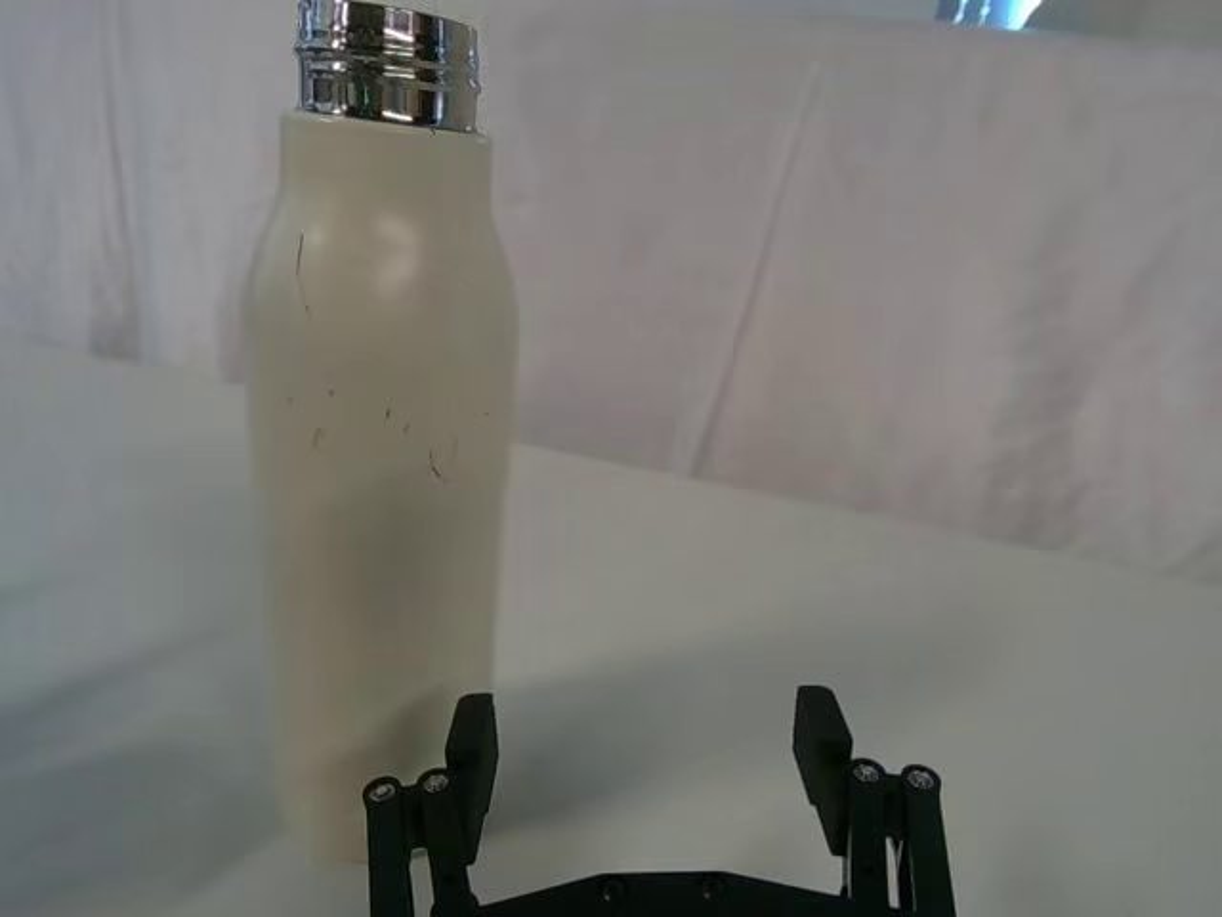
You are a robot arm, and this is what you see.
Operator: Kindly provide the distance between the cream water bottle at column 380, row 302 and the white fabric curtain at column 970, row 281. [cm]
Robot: Around 44.9 centimeters.
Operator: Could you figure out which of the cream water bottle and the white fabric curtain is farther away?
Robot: The white fabric curtain is further away.
